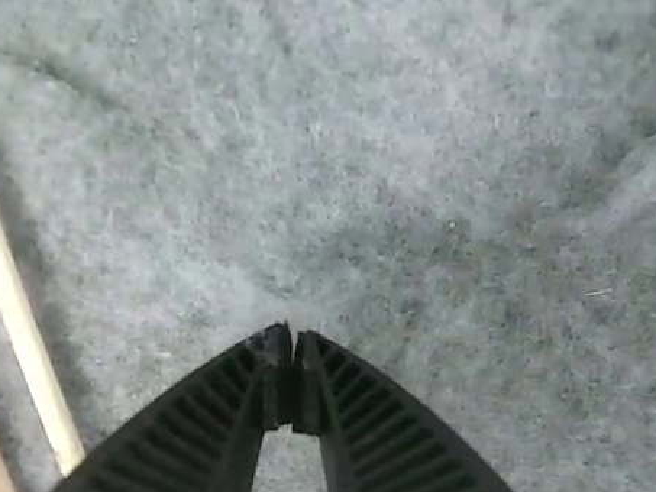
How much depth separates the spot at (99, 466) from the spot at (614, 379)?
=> Something like 6.0 centimetres.
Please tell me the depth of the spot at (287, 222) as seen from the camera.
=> About 14.3 centimetres from the camera.
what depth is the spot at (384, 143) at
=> Somewhere near 14.3 centimetres.
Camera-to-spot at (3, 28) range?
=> It's roughly 13.6 centimetres from the lens.
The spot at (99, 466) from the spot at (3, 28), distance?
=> roughly 9.4 centimetres
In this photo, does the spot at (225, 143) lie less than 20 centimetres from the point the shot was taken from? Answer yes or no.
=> yes
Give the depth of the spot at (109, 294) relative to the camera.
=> Around 14.4 centimetres.
